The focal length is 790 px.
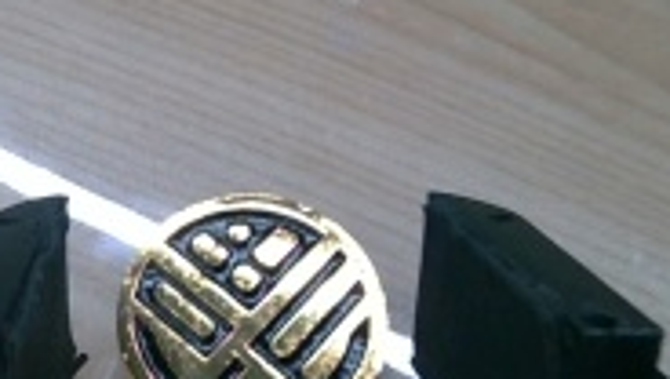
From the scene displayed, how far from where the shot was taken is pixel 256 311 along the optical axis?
3.71 inches

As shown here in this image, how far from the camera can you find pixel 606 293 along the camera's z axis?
0.080 meters

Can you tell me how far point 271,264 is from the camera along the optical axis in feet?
0.285

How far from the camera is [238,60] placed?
15.6 centimetres

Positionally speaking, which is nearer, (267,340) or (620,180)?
(267,340)

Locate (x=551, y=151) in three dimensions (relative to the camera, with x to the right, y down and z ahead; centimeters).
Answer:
(3.8, -0.7, 15.3)

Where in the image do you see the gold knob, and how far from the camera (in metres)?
[249, 326], 0.093 metres

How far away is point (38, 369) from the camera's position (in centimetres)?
7.5

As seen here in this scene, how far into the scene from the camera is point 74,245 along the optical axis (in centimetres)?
13.0

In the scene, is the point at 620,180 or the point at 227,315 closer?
the point at 227,315

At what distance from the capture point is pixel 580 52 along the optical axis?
166 mm

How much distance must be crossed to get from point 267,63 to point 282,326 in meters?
0.077

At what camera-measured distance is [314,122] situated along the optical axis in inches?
5.90

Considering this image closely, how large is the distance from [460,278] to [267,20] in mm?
87

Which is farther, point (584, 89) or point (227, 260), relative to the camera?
point (584, 89)

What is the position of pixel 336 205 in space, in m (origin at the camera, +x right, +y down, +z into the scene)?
(0.000, 0.003, 0.141)

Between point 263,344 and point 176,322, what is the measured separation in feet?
0.049
